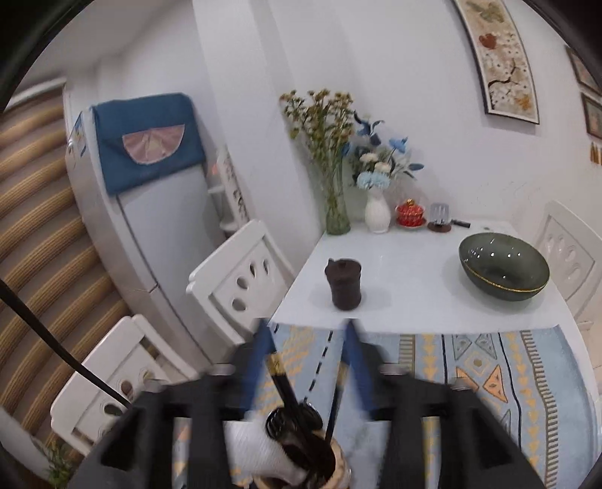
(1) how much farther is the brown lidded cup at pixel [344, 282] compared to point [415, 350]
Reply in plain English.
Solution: It's 0.095 m farther away.
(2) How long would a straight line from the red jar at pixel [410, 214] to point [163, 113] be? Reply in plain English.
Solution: Straight line: 1.075 m.
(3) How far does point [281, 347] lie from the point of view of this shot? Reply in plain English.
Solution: It's roughly 0.456 m from the lens.
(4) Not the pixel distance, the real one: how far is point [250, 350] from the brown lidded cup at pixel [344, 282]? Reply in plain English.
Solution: I'd say 0.389 m.
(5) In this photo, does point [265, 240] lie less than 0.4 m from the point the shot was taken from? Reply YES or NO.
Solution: NO
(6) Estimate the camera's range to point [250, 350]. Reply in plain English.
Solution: Depth: 0.092 m.
